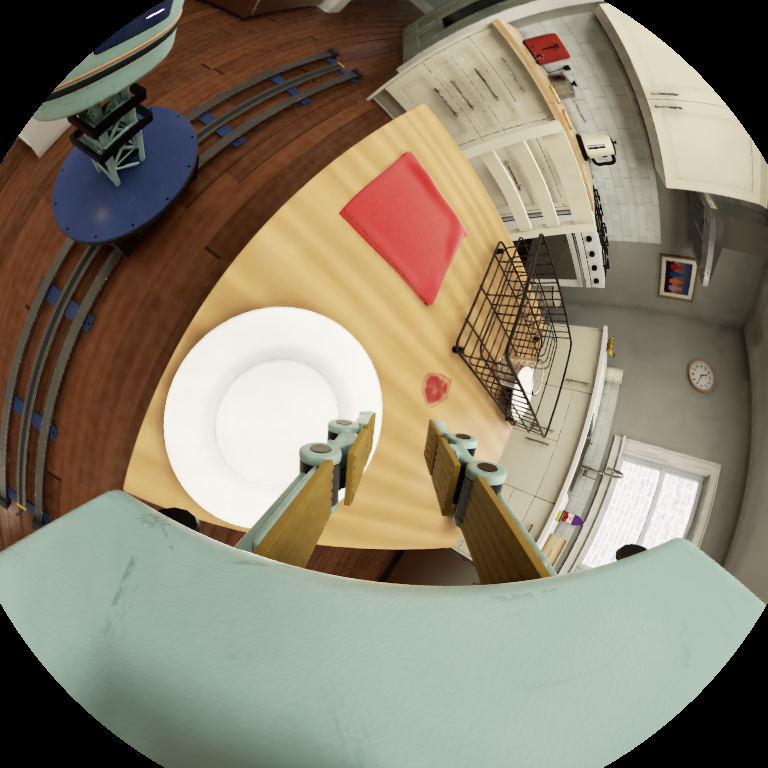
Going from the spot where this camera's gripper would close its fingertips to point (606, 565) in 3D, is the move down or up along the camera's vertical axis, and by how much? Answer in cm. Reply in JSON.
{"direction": "up", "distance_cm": 1.6}

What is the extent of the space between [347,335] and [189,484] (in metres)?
0.25

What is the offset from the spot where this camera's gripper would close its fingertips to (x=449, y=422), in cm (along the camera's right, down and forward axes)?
(11.7, 3.2, 31.9)

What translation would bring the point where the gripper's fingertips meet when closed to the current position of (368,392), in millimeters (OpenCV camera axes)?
(-32, -34, 149)

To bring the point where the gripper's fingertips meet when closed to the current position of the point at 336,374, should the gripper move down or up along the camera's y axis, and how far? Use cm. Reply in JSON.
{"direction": "up", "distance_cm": 5.6}

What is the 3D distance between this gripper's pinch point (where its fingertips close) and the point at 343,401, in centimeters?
15.6

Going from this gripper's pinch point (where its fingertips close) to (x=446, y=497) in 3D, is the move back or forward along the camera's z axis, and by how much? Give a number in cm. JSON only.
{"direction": "back", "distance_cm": 6.7}

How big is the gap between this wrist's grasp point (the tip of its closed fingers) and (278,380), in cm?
16.3

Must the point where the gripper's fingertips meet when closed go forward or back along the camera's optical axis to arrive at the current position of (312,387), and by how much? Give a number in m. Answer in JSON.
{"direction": "forward", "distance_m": 0.115}

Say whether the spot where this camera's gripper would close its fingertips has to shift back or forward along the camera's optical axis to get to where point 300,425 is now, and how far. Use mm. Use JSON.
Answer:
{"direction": "forward", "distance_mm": 113}

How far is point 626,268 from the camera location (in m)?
1.49

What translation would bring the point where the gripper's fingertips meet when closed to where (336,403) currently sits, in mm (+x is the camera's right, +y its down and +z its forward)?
(-73, -20, 141)

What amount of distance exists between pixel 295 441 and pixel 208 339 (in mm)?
159

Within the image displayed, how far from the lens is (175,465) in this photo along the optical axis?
201 millimetres

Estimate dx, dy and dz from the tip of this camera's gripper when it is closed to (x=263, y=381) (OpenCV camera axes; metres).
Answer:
(-0.143, -0.047, 0.075)

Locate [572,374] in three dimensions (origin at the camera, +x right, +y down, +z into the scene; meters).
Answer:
(1.278, -0.064, 1.495)

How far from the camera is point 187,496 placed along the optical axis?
0.23 metres

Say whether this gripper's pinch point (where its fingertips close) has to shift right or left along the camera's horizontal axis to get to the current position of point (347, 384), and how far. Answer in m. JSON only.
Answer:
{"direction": "left", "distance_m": 0.057}

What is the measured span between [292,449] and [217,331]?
0.542 ft

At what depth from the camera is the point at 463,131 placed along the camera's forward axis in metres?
0.93
